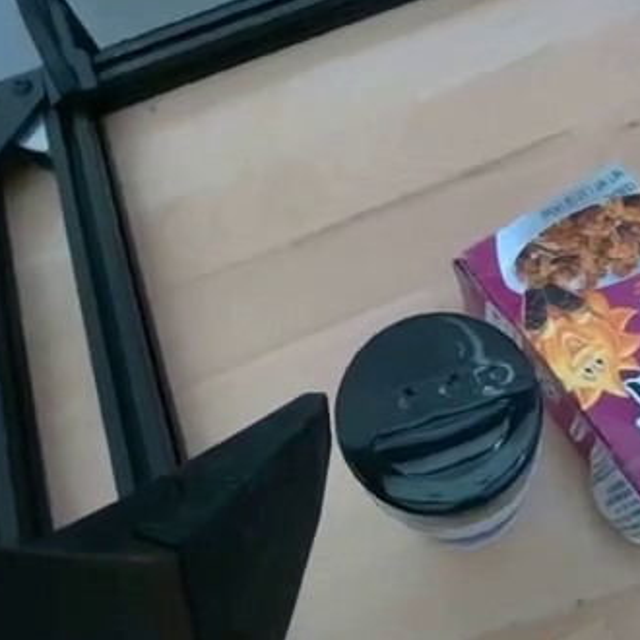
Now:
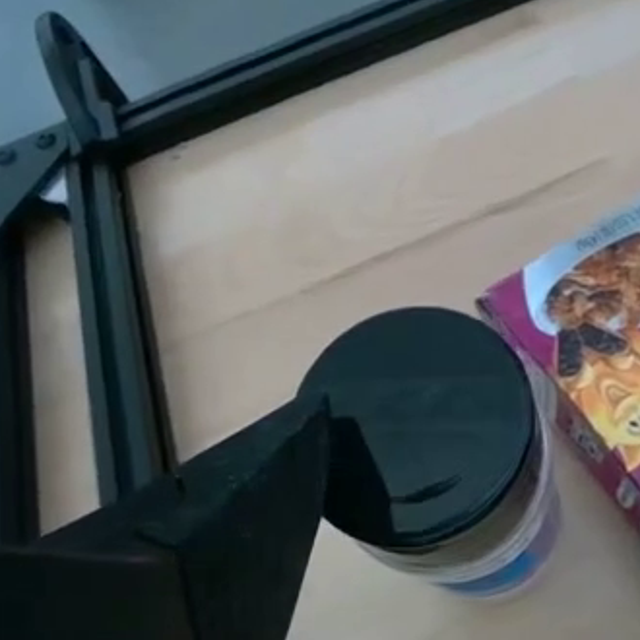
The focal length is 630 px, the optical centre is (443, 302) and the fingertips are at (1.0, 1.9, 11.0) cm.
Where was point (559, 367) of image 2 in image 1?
[526, 321]
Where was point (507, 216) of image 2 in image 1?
[481, 179]
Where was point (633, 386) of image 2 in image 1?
[589, 339]
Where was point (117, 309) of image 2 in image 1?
[109, 258]
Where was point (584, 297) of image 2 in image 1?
[549, 260]
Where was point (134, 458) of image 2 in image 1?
[136, 398]
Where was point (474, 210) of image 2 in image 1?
[450, 172]
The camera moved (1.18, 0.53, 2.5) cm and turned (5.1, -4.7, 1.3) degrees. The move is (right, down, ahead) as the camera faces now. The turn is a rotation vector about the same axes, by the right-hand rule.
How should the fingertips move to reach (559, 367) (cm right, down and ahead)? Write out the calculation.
Match in image 1: (526, 321)
Lens distortion: small
Corrected for the turn = (526, 321) rotated by (-5.1, 4.7, -1.3) degrees = (581, 376)
Shift in x = 581 - 559 = 22 px
Pixels from centre = 581 - 443 = 138 px
Depth = (focal length * move right - pixels from centre * move ahead) / shift = (630 * 1.18 - 138 * 2.5) / 22 = (743.4 - 345) / 22 = 398.4 / 22 = 18.1 cm
Right of the camera = (x - centre x) * depth / focal length = (559 - 443) * 18.1 / 630 = 3.3 cm
Down from the camera = (y - centre y) * depth / focal length = (367 - 302) * 18.1 / 630 = 1.9 cm
Offset = (right, down, depth) - fingertips = (3.3, 1.9, 18.1) - (1.0, 1.9, 11.0) = (2.3, 0.0, 7.1) cm
Would the fingertips close on that exact spot? no
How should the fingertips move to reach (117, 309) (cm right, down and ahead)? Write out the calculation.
Match in image 1: (109, 258)
Lens distortion: small
Corrected for the turn = (109, 258) rotated by (-5.1, 4.7, -1.3) degrees = (173, 321)
Shift in x = 173 - 117 = 56 px
Pixels from centre = 173 - 443 = -270 px
Depth = (focal length * move right - pixels from centre * move ahead) / shift = (630 * 1.18 - (-270) * 2.5) / 56 = (743.4 - (-675)) / 56 = 1418.4 / 56 = 25.3 cm
Right of the camera ~ -13.2 cm
Down from the camera ~ 0.3 cm
Offset = (right, down, depth) - fingertips = (-13.2, 0.3, 25.3) - (1.0, 1.9, 11.0) = (-14.2, -1.6, 14.3) cm
Would the fingertips close on that exact spot? no
